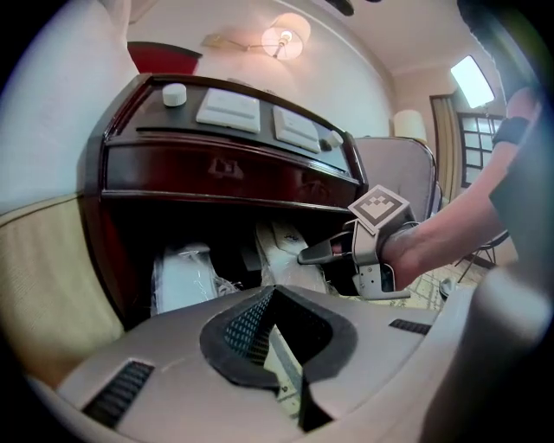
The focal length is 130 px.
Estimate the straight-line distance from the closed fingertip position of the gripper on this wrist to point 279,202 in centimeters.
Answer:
11.0

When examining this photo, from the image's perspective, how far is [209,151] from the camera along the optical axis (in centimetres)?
13.7

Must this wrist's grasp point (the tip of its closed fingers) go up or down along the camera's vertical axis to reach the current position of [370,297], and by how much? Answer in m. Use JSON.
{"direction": "down", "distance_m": 0.054}

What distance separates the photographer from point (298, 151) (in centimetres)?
19.5

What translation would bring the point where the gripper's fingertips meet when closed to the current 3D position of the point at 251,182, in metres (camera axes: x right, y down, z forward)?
(-0.036, -0.102, 0.057)

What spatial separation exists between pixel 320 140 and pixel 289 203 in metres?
0.16

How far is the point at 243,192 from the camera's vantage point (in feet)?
0.55

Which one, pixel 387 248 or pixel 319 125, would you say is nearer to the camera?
pixel 387 248

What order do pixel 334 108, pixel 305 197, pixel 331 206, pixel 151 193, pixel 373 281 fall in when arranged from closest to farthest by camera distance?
pixel 151 193 → pixel 373 281 → pixel 305 197 → pixel 331 206 → pixel 334 108

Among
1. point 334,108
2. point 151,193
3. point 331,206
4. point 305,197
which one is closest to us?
point 151,193

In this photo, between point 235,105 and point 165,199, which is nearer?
point 165,199

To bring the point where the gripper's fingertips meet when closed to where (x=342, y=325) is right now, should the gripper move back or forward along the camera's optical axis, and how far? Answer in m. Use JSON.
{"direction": "back", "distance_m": 0.062}

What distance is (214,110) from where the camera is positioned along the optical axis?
135 millimetres

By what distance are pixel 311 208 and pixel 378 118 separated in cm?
180.1

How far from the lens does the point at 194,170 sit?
13.5 cm

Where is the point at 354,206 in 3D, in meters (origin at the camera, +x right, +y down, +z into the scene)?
(0.132, -0.020, 0.191)

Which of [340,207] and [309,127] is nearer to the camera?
[309,127]

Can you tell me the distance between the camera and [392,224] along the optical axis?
0.14 meters

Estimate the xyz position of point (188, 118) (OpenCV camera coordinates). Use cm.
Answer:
(-11.0, -13.1, 12.7)

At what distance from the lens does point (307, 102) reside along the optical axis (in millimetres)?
672

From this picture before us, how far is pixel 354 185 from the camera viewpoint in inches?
9.97

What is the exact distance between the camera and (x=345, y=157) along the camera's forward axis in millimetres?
267

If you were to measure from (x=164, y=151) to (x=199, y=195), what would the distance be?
68 mm

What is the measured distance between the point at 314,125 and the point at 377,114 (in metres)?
1.66

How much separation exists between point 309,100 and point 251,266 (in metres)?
1.01

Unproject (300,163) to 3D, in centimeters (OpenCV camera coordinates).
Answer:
(4.2, -8.5, 18.7)

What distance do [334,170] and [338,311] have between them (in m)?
0.24
